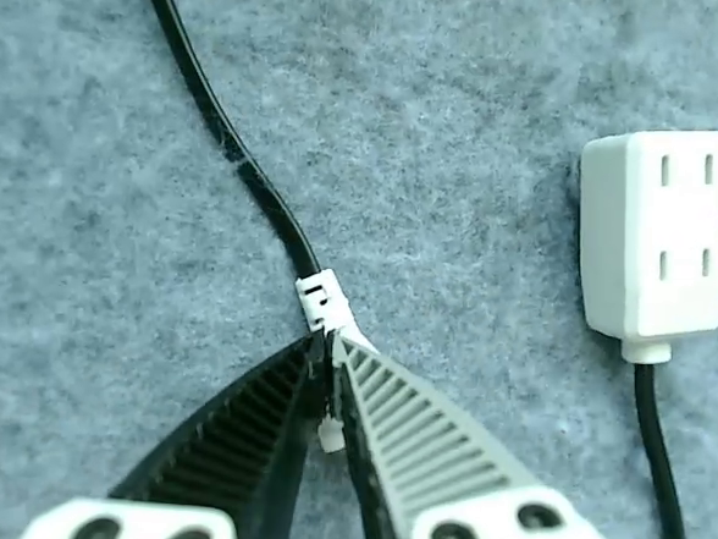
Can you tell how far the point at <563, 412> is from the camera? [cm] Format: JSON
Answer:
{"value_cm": 14.2}
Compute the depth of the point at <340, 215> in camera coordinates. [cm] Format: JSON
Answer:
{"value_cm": 13.1}
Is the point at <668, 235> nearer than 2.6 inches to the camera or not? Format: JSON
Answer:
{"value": false}
